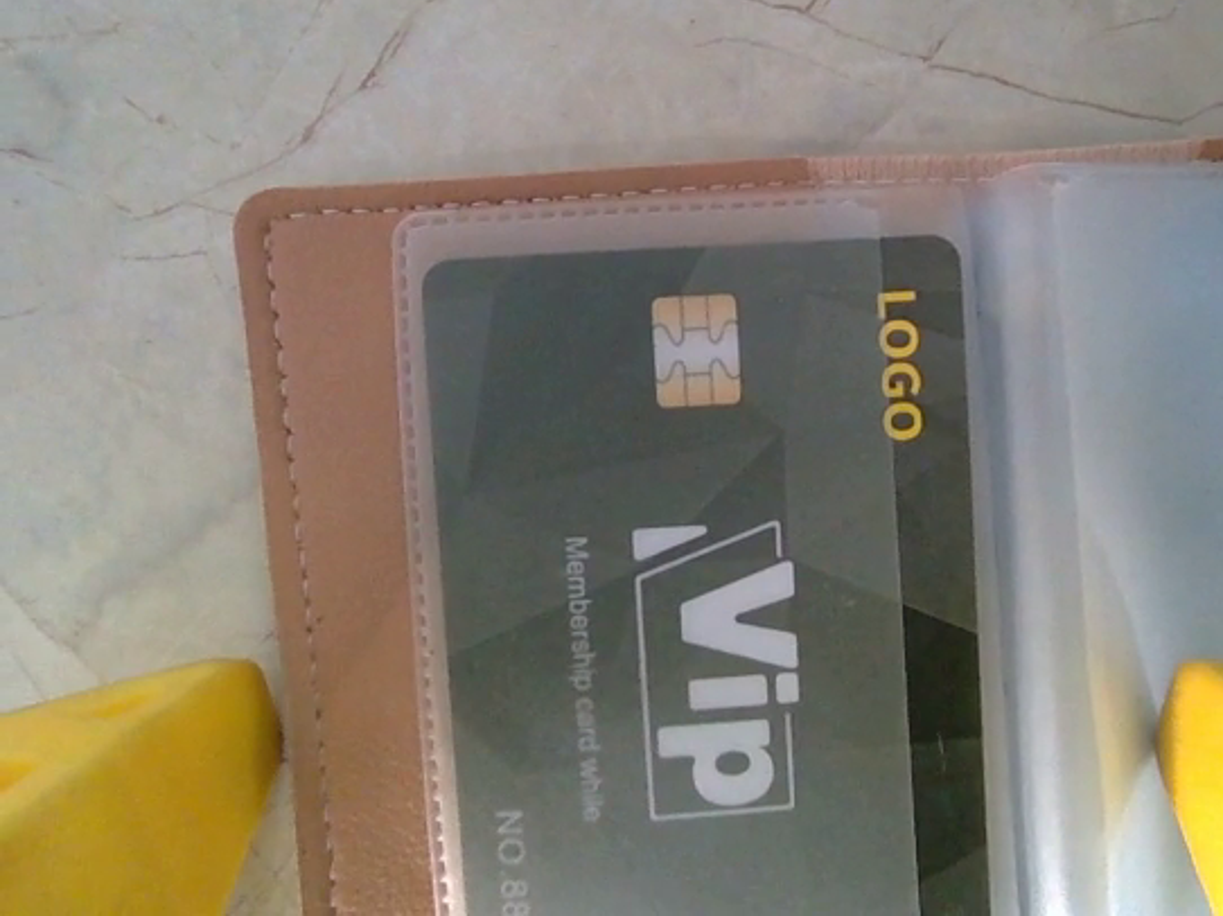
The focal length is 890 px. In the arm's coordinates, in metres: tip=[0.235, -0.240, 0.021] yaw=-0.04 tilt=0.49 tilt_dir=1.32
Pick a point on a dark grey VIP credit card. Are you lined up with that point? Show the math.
Dark grey VIP credit card: pixel (700, 578)
Spot straight below the gripper: (716, 712)
Error right in the picture ≈ -0.002 m
Error up in the picture ≈ 0.015 m
Picture right, in the arm's axes = (cos(yaw), sin(yaw)) = (cos(-0.04), sin(-0.04)) = (0.999, -0.040)
Picture up, in the arm's axes = (-sin(yaw), cos(yaw)) = (0.040, 0.999)
Move = error right × picture right + error up × picture up = -0.002 × (0.999, -0.040) + 0.015 × (0.040, 0.999) = (-0.001, 0.015) m
New position = tip + move = (0.235, -0.240) + (-0.001, 0.015) = (0.234, -0.225) m
Length of the move = √((-0.001)² + 0.015²) = 0.015 m
Lined up (within 0.02 m)? 0.015 < 0.02, so yes
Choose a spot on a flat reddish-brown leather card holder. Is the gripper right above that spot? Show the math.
Flat reddish-brown leather card holder: pixel (339, 511)
Spot straight below the gripper: (716, 712)
Error right in the picture ≈ -0.038 m
Error up in the picture ≈ 0.022 m
Picture right, in the arm's axes = (cos(yaw), sin(yaw)) = (cos(-0.04), sin(-0.04)) = (0.999, -0.040)
Picture up, in the arm's axes = (-sin(yaw), cos(yaw)) = (0.040, 0.999)
Move = error right × picture right + error up × picture up = -0.038 × (0.999, -0.040) + 0.022 × (0.040, 0.999) = (-0.037, 0.023) m
New position = tip + move = (0.235, -0.240) + (-0.037, 0.023) = (0.198, -0.217) m
Length of the move = √((-0.037)² + 0.023²) = 0.044 m
Lined up (within 0.02 m)? 0.044 ≥ 0.02, so no
